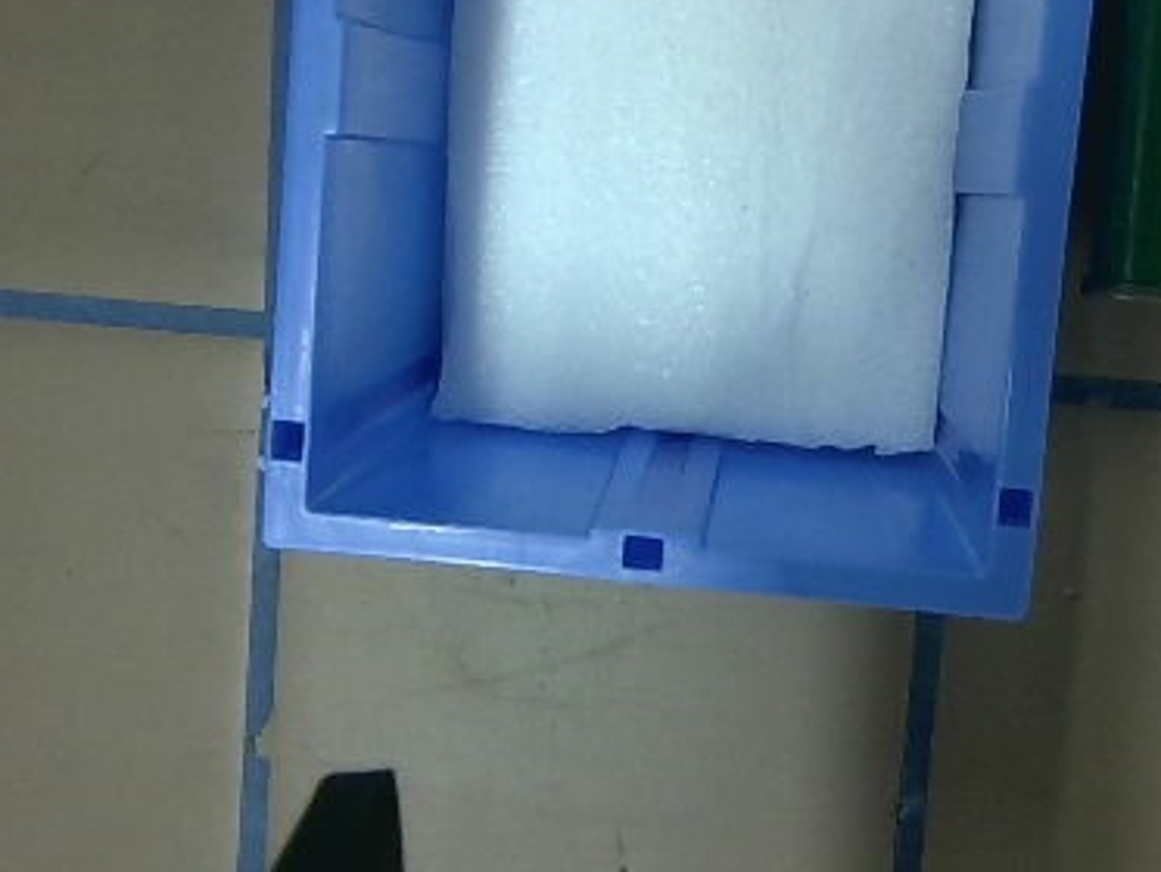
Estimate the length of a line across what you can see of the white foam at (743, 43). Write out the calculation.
Physical span ~ 16.6 cm
Edges: (454, 19), (963, 62)
Apparent span = sqrt((963 - 454)**2 + (62 - 19)**2) = 511 px
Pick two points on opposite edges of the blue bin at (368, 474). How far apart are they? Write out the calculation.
Physical span ~ 20.1 cm
Edges: (294, 31), (1080, 77)
Apparent span = sqrt((1080 - 294)**2 + (77 - 31)**2) = 787 px
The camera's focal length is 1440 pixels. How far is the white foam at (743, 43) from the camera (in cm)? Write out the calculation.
Distance from the camera = focal length * physical span / apparent span = 1440 * 16.6 / 511 = 46.8 cm
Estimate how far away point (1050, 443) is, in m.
0.513
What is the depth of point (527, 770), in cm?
52.9
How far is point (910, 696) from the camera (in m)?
0.523
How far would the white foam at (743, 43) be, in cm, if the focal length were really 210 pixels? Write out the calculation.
Distance from the camera = focal length * physical span / apparent span = 210 * 16.6 / 511 = 6.8 cm
